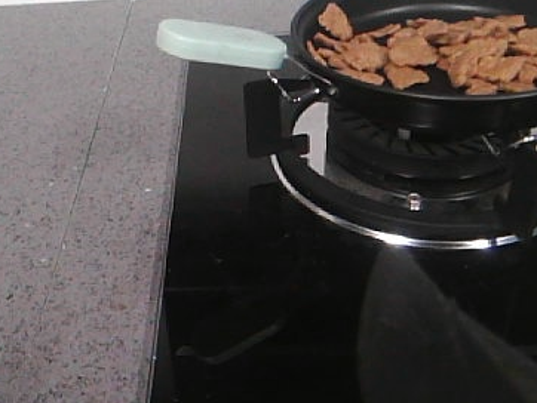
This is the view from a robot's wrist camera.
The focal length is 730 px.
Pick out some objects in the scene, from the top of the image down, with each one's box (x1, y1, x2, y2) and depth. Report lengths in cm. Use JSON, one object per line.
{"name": "brown food piece", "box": [317, 3, 353, 41], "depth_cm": 43.1}
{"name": "brown food piece", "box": [408, 18, 449, 41], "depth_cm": 40.0}
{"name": "brown food piece", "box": [389, 34, 438, 67], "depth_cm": 39.2}
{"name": "brown food piece", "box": [338, 36, 389, 71], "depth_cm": 39.9}
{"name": "brown food piece", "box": [439, 37, 507, 58], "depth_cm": 37.9}
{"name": "brown food piece", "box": [473, 56, 525, 83], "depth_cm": 37.1}
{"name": "brown food piece", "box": [384, 62, 430, 90], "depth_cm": 38.3}
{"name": "brown food piece", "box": [466, 79, 498, 95], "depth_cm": 36.4}

